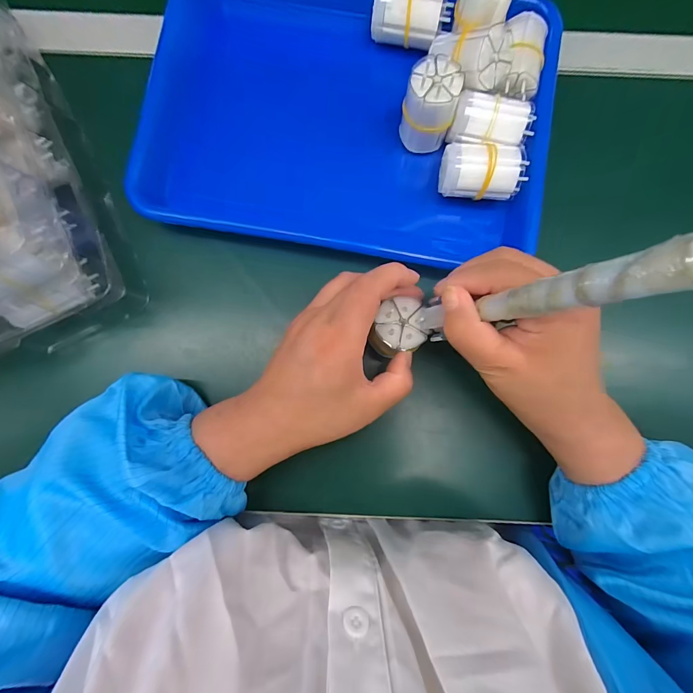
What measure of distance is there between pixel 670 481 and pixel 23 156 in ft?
1.571

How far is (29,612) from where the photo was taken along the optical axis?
18.5cm

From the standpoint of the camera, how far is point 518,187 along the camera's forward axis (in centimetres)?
28.7

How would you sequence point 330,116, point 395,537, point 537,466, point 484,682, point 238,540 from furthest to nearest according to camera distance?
point 330,116 → point 537,466 → point 395,537 → point 238,540 → point 484,682

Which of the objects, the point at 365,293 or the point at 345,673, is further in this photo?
the point at 365,293

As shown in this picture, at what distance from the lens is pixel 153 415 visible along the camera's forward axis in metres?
0.249

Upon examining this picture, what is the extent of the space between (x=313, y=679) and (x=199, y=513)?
107 millimetres

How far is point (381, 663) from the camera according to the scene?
0.157 meters

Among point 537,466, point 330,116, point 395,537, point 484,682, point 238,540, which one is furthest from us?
point 330,116

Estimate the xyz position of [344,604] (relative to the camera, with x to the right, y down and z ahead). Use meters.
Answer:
(-0.001, 0.131, 0.178)

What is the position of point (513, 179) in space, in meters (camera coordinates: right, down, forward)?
(0.130, -0.129, 0.271)

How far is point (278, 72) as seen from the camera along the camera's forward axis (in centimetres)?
30.1

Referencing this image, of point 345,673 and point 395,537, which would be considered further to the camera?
point 395,537

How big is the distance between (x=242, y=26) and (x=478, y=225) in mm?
260

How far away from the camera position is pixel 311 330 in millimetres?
215

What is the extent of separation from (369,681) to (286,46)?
433 mm

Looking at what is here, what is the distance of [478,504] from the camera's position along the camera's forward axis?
0.302m

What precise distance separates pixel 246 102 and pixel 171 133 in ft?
0.225

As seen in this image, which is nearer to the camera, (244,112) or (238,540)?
(238,540)

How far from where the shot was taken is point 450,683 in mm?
145

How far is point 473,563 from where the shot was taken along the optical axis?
0.642ft

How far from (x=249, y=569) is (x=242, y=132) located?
1.064 ft

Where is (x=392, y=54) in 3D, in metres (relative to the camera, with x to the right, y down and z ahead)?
(0.041, -0.261, 0.313)
